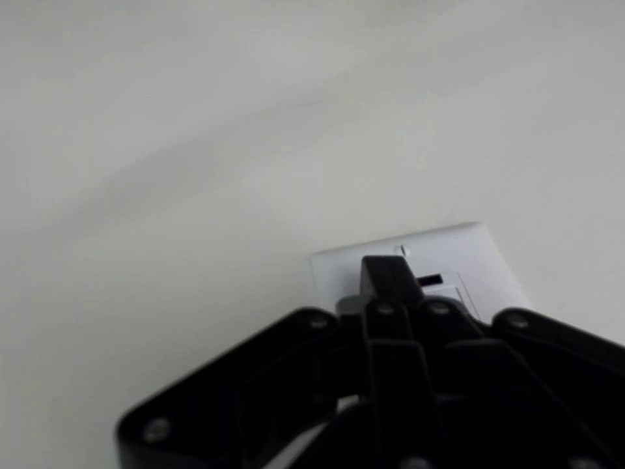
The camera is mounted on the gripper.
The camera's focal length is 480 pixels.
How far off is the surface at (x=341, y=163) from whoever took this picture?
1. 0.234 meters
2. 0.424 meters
1.
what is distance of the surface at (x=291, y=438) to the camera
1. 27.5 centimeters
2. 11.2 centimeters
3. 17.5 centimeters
2.
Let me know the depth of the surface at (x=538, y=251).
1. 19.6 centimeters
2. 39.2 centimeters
1.
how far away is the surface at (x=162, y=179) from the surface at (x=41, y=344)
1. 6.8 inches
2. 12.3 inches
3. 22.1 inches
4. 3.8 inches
4.
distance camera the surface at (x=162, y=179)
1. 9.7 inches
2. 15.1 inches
1.
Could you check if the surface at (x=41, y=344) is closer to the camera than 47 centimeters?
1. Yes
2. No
1.
